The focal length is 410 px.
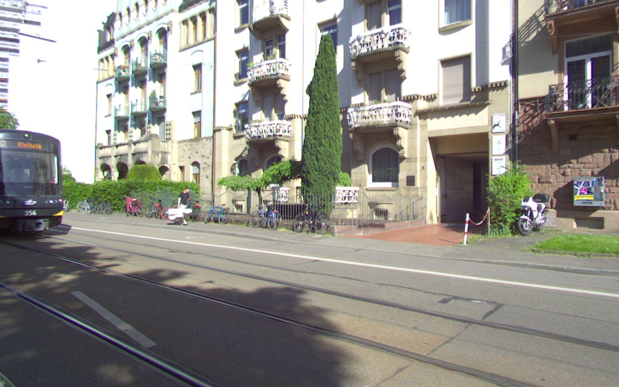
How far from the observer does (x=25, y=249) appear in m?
11.2

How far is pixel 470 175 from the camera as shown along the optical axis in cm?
2249

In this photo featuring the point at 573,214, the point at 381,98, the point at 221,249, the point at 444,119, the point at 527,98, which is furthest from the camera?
the point at 381,98

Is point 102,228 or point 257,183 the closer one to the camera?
point 102,228

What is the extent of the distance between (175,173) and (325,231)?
21037 mm

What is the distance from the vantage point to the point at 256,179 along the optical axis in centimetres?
2170

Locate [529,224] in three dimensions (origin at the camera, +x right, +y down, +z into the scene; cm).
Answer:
(734, 101, 1354)

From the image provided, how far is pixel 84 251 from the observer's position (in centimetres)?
1072

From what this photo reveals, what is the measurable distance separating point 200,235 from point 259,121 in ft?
37.8

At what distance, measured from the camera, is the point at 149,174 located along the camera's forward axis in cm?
2700

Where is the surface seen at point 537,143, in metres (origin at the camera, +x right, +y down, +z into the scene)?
(8.83, -1.87, 15.60)

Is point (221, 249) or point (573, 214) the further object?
point (573, 214)

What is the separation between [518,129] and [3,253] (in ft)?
56.0

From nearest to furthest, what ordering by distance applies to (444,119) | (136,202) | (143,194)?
(444,119) → (136,202) → (143,194)

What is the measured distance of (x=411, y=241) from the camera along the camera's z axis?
1265 centimetres

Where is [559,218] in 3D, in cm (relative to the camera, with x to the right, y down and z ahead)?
(932, 91, 1504)

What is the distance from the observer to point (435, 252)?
10.9 m

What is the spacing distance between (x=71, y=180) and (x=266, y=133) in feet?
43.5

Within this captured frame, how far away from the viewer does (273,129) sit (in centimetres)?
2494

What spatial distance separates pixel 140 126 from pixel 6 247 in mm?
26390

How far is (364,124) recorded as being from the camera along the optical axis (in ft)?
67.6

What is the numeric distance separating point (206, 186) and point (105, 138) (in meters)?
17.7

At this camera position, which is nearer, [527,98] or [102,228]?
[527,98]
